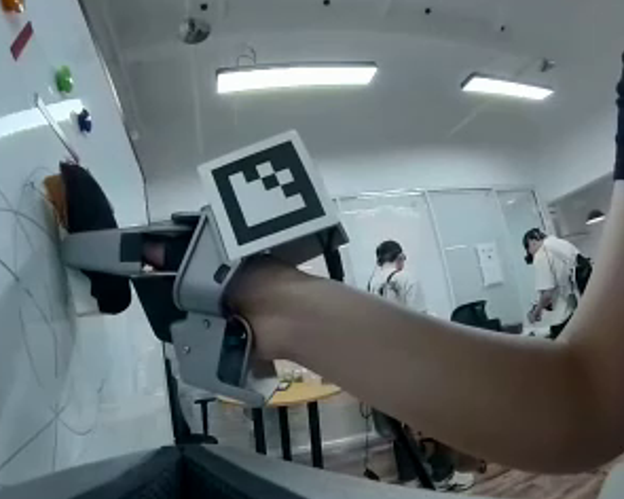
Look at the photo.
<question>Given point [421, 271] and point [32, 138], return the one farther from the camera. Reply in plain English.</question>
<answer>Point [421, 271] lies farther out.</answer>
<question>Let me know the depth of point [320, 102]. Reply in plain English.</question>
<answer>The camera is 3.44 meters from point [320, 102].</answer>
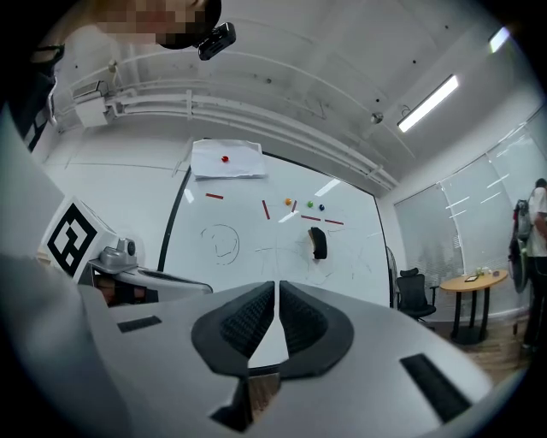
<question>Given point [355, 160] and point [310, 143], return the one farther from the camera. Reply in plain English.</question>
<answer>Point [355, 160] lies farther out.</answer>
<question>Let me know the depth of point [356, 123]. Reply in plain English.</question>
<answer>The camera is 1.94 meters from point [356, 123].</answer>
